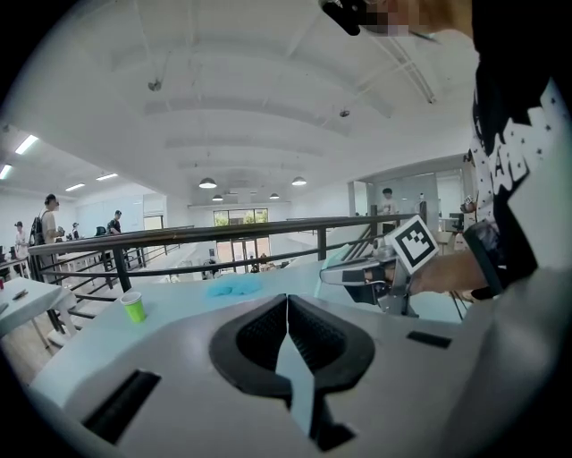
[INFO] depth to point (289, 144): 15.1 ft
[INFO] point (215, 126)/point (341, 282) farther from lens: Point (215, 126)
[INFO] point (399, 162) camera range: 9.2 ft
[INFO] point (209, 209) camera distance: 20.8 ft
